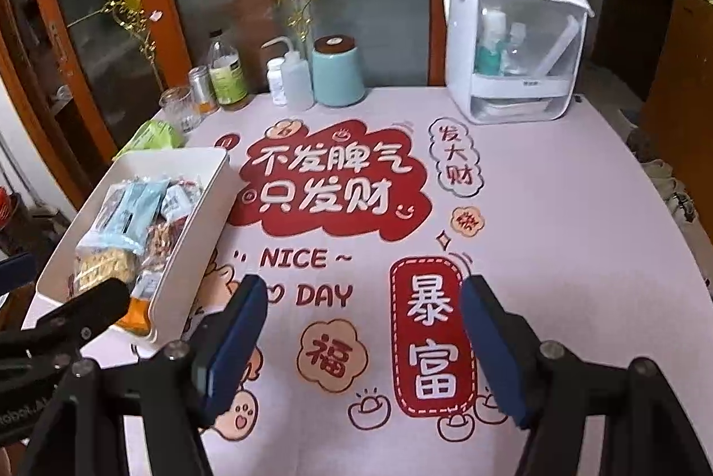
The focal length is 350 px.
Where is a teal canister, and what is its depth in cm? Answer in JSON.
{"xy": [334, 59], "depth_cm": 65.9}
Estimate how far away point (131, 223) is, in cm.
41.9
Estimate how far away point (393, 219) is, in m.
0.503
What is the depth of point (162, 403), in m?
0.060
